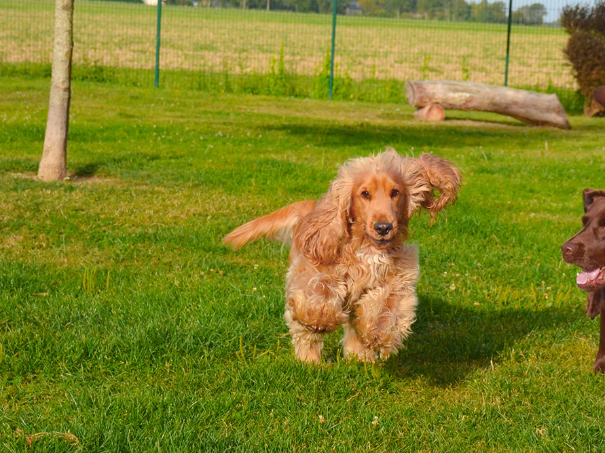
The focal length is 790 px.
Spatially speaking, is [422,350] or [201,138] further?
[201,138]

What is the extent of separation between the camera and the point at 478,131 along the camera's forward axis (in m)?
15.2

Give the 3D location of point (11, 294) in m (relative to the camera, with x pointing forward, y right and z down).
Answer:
(5.27, -1.90, 0.45)

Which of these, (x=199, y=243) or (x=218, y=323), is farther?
(x=199, y=243)

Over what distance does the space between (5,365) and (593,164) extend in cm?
911

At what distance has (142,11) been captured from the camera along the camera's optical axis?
22.3 meters

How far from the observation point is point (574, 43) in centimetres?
1952

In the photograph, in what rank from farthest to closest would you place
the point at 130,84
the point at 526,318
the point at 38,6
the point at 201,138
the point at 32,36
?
the point at 32,36
the point at 38,6
the point at 130,84
the point at 201,138
the point at 526,318

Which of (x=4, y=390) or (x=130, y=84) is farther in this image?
(x=130, y=84)

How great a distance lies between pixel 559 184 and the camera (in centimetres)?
978

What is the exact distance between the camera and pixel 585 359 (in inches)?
190

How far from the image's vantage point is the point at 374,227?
3.94 m

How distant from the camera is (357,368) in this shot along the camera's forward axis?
444 centimetres

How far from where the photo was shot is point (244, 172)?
9.40 metres

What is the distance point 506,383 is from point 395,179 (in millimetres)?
1303

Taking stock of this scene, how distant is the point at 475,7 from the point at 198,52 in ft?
34.6

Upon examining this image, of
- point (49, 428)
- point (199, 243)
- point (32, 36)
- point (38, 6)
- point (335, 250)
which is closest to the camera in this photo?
point (49, 428)

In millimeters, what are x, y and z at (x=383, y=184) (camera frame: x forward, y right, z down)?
(4094, 420, -220)

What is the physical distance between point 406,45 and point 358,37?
8585mm

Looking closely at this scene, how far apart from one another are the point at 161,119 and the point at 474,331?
9776 millimetres

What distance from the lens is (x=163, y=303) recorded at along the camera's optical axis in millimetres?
5224

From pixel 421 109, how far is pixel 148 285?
12455mm

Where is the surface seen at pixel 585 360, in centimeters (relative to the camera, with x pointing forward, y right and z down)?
(480, 174, 83)
